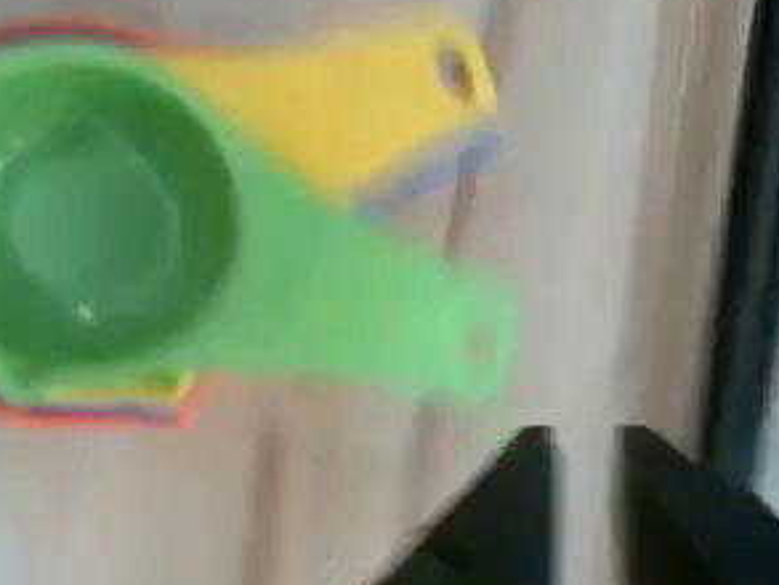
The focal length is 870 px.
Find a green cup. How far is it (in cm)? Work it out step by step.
Pixel: (110, 248)
Opposite edges: (175, 80), (177, 367)
Size in the image = sqrt((177 - 175)**2 + (367 - 80)**2) = 287 px
Physical size ~ 5.7 cm
Depth = focal length * physical size / size in the image = 870 * 5.7 / 287 = 17.3 cm
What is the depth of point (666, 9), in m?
0.29
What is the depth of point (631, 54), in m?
0.28
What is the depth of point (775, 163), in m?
0.29
